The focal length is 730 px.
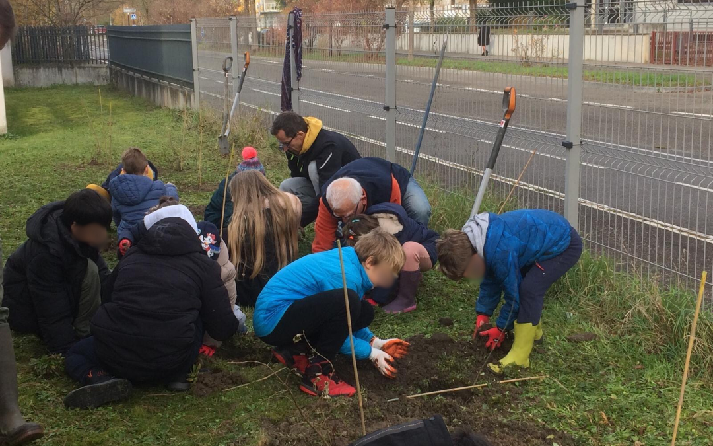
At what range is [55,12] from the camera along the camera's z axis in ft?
91.6

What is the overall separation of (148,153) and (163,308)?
27.0ft

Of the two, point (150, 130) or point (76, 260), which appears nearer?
point (76, 260)

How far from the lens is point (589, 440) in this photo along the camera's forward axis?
10.7 feet

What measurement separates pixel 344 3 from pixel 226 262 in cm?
2974

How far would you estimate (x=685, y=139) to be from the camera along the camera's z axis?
4.27 m

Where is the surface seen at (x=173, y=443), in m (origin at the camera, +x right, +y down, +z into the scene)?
(-0.81, 0.98, 3.22)

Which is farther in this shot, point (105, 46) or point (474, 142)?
point (105, 46)

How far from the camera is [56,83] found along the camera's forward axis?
75.5 feet

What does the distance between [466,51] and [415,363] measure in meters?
3.17

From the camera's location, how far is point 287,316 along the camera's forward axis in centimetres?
368

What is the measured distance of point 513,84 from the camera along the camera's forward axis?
5.64 metres

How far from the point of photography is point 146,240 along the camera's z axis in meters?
3.54

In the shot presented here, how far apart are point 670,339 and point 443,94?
327 centimetres

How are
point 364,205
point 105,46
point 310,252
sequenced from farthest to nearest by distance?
point 105,46
point 310,252
point 364,205

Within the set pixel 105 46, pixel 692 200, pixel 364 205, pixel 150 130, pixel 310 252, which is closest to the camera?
pixel 692 200

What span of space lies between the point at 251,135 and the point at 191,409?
7650 mm

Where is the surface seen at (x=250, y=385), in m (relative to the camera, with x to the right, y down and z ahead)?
(-0.55, 0.85, 3.80)

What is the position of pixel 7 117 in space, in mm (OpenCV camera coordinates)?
(-7692, -2314, 16016)

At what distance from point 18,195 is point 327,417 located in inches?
243

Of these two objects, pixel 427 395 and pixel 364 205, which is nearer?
pixel 427 395

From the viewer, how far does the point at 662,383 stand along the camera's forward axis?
3744 mm

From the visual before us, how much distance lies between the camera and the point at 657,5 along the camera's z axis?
172 inches
